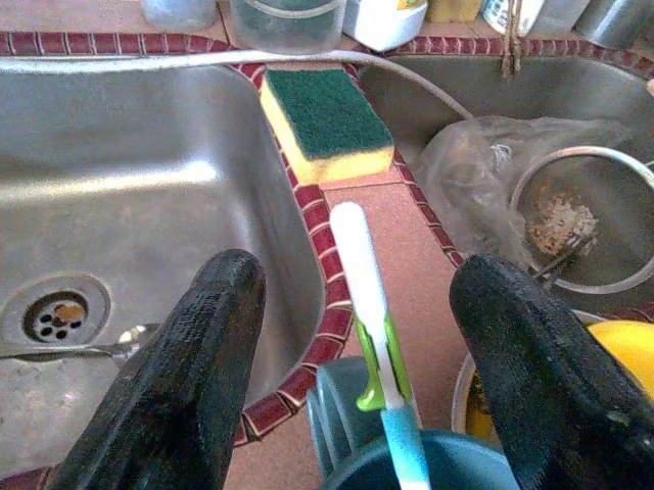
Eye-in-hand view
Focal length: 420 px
The spoon at (71, 348) and the toothbrush at (363, 296): which one is nearer to the camera? the toothbrush
How much distance separates the camera from the spot at pixel (149, 397)? ~58 mm
As seen in the photo, which lies farther from the camera: the spot at pixel (462, 272) or the spot at pixel (607, 44)? the spot at pixel (607, 44)
How far does the camera sit from the spot at pixel (434, 28)? ~449 mm
Depth-wise, how much farther is the spot at pixel (565, 199) than the spot at pixel (218, 196)? ~72 mm
What's the camera depth reading for the spot at pixel (127, 172)? ~420 mm
Between the spoon at (71, 348) and the toothbrush at (363, 296), how far is it? ~345 mm
If you measured straight from the spot at pixel (434, 28) to the spot at pixel (149, 397) with a ruler, what would you get? ~489 mm
